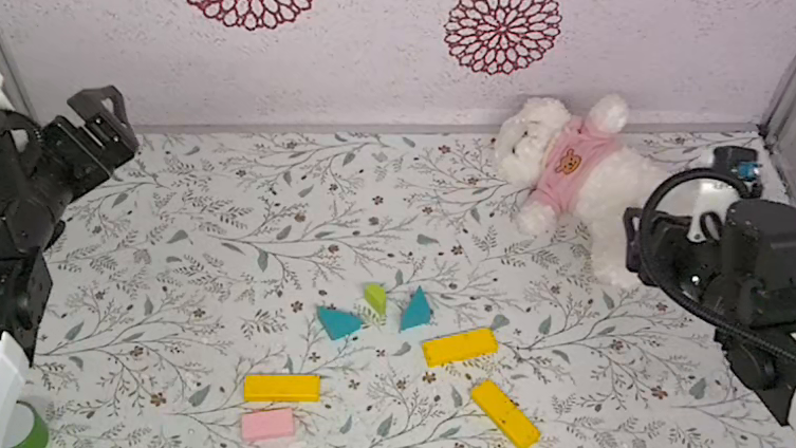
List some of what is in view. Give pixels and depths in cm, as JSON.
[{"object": "teal triangle block", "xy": [340, 324], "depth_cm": 102.2}, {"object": "yellow block", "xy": [261, 388], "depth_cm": 95.5}]
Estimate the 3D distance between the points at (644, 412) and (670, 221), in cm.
30.8
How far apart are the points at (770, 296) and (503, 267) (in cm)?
47.9
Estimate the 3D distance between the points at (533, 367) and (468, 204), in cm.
27.3
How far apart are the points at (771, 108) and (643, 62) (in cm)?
23.8
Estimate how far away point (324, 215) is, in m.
1.137
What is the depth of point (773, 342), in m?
0.590
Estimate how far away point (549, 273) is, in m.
1.071
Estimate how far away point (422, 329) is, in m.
1.015
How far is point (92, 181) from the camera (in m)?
0.659
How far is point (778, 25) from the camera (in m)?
1.150
